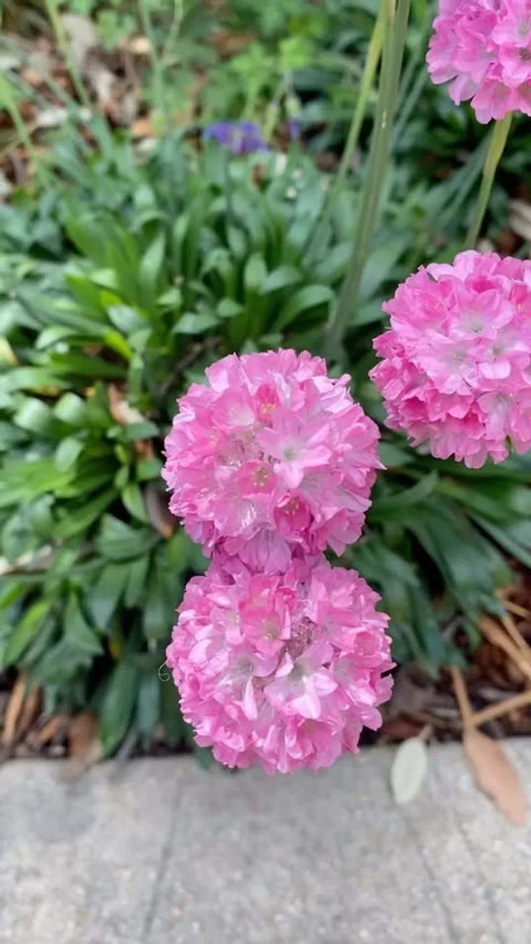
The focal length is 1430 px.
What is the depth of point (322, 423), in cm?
38.8
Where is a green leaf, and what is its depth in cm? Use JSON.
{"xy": [119, 704], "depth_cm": 58.5}
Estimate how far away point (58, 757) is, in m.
0.605
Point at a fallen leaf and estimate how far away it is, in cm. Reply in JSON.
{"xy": [495, 775], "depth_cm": 58.2}
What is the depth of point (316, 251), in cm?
63.4
